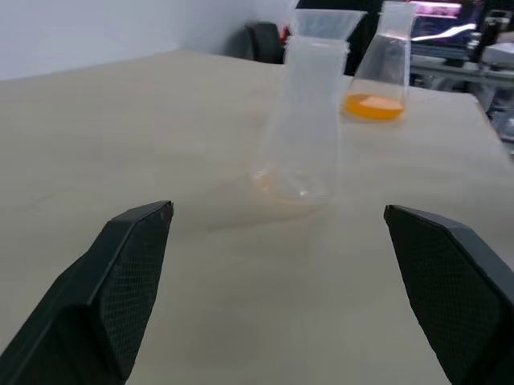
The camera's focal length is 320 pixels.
Should someone behind the camera, looking the same way, grab the orange liquid with their right or left hand to avoid reaching across their body?
A) left B) right
Answer:
B
With focus locked on the orange liquid, does the funnel sit in front of the focus or behind the focus?
A) behind the focus B) in front of the focus
Answer:
B
Moving sideways, through which edge could the orange liquid leave the frame only after the longer trip: right or left?
A) right B) left
Answer:
B
If this were one lens of a stereo pair, which would show the smaller disparity between left and right images: the orange liquid or the funnel?
A) the funnel B) the orange liquid
Answer:
B
